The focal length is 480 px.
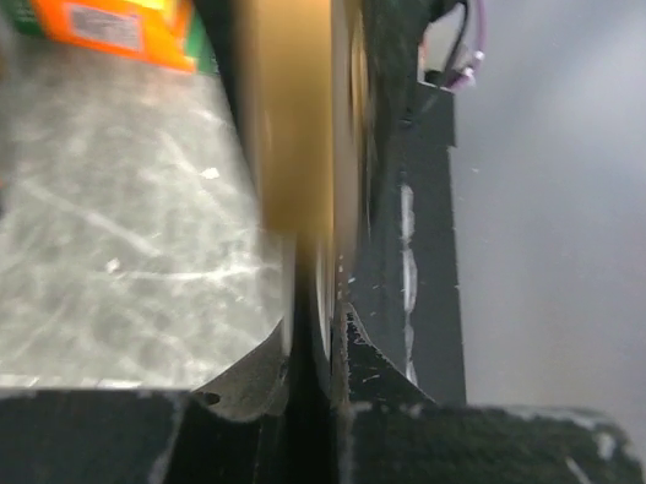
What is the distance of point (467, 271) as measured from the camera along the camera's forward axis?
0.44m

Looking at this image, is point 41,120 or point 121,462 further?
point 41,120

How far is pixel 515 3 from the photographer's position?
586 millimetres

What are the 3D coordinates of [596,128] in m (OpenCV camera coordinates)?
(0.328, -0.137, 0.559)

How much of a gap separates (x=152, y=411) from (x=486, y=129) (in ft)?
1.72

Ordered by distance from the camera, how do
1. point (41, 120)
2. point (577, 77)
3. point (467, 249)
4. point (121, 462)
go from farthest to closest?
point (577, 77)
point (467, 249)
point (41, 120)
point (121, 462)

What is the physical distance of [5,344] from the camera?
1.064ft

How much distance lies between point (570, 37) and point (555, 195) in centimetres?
24.0

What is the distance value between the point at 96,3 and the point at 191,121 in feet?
0.35

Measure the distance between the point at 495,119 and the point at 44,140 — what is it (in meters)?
0.42

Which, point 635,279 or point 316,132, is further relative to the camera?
point 635,279

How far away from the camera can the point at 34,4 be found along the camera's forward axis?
0.36 metres

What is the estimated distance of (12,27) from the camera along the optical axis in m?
0.39

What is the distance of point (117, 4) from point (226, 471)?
39.7 cm

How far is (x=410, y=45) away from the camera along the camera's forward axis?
0.08 m

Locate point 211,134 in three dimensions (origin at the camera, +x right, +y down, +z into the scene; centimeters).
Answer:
(-9.4, -9.2, 41.6)

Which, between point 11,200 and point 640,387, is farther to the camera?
point 640,387

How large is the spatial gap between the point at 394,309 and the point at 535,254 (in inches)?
6.71

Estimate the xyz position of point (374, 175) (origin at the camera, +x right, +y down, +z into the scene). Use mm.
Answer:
(10, -13, 95)

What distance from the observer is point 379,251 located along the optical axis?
423 mm

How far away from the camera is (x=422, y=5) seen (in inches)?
3.08

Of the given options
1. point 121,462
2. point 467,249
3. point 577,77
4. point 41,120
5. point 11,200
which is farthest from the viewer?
point 577,77

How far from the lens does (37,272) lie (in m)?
0.34
